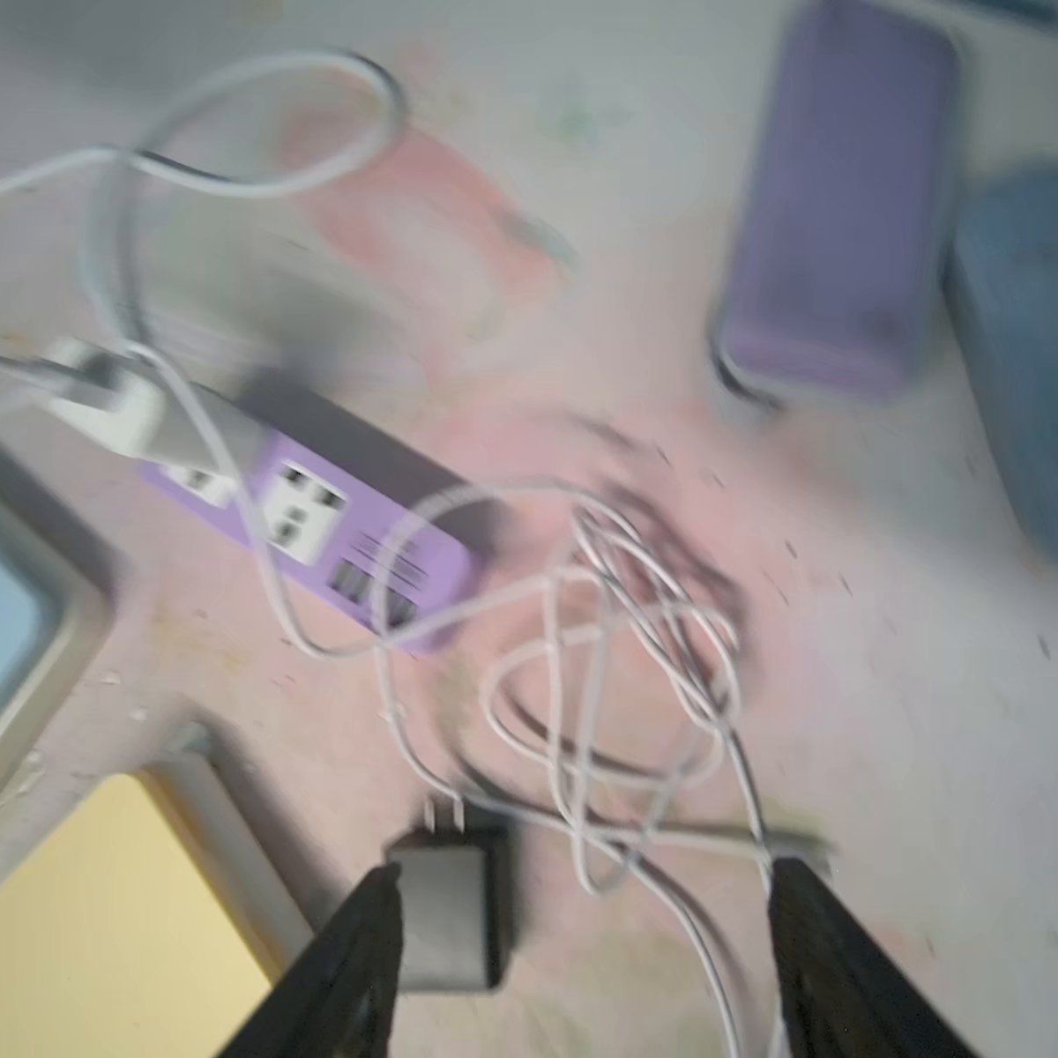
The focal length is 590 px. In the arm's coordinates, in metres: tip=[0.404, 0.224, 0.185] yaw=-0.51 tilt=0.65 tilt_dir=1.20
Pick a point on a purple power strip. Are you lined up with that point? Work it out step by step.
Purple power strip: at (436, 570)
Spot straight below the gripper: (615, 744)
Offset right in the image ≈ -0.073 m
Offset up in the image ≈ 0.068 m
Image right, in the arm's axes = (cos(yaw), sin(yaw)) = (cos(-0.51), sin(-0.51)) = (0.873, -0.488)
Image up, in the arm's axes = (-sin(yaw), cos(yaw)) = (0.488, 0.873)
Move = offset right × image right + offset up × image up = -0.073 × (0.873, -0.488) + 0.068 × (0.488, 0.873) = (-0.031, 0.095) m
Goal = tip + move = (0.404, 0.224) + (-0.031, 0.095) = (0.373, 0.319) m
Length of the move = √((-0.031)² + 0.095²) = 0.100 m
Lined up (within 0.02 m)? 0.100 ≥ 0.02, so no
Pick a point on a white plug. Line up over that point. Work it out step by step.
White plug: at (137, 424)
Spot straight below the gripper: (615, 744)
Offset right in the image ≈ -0.164 m
Offset up in the image ≈ 0.110 m
Image right, in the arm's axes = (cos(yaw), sin(yaw)) = (cos(-0.51), sin(-0.51)) = (0.873, -0.488)
Image up, in the arm's axes = (-sin(yaw), cos(yaw)) = (0.488, 0.873)
Move = offset right × image right + offset up × image up = -0.164 × (0.873, -0.488) + 0.110 × (0.488, 0.873) = (-0.089, 0.176) m
Goal = tip + move = (0.404, 0.224) + (-0.089, 0.176) = (0.315, 0.400) m
Length of the move = √((-0.089)² + 0.176²) = 0.197 m
Lined up before the move (within 0.02 m)? 0.197 ≥ 0.02, so no
